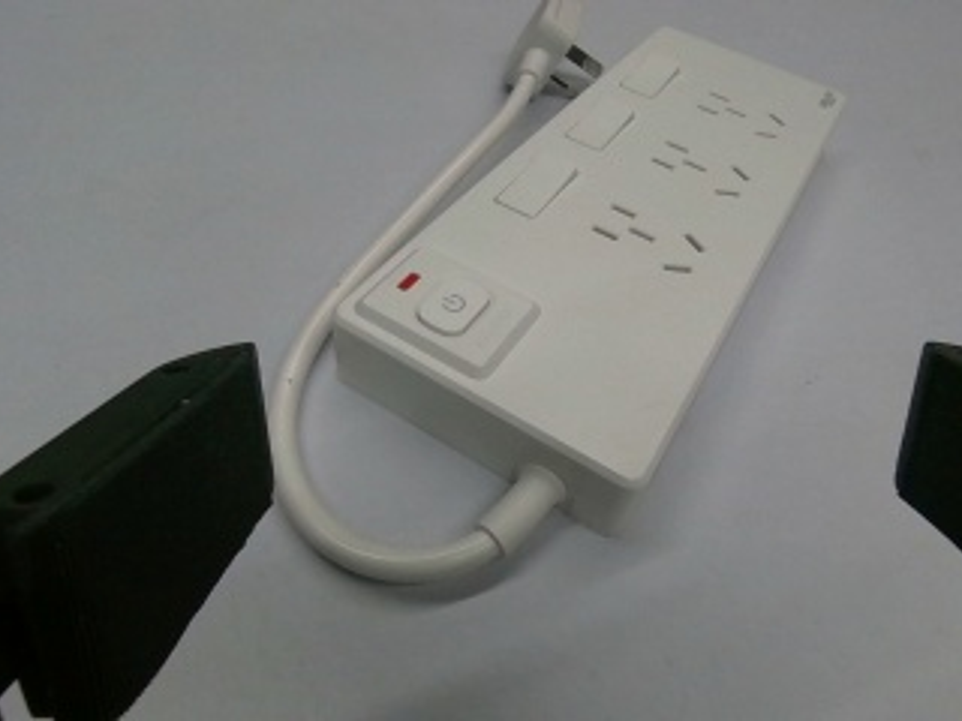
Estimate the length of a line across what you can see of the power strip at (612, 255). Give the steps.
Actual size ≈ 8.5 cm
Opposite edges: (475, 184), (731, 318)
Apparent size = √((731 − 475)² + (318 − 184)²) = 289 px
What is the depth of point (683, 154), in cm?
22.1
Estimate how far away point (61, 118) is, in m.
0.229
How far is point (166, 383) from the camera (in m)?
0.078
